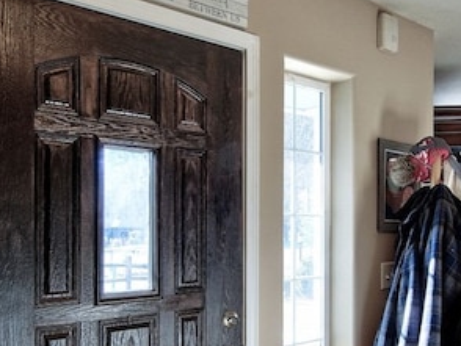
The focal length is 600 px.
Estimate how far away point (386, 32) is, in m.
2.76
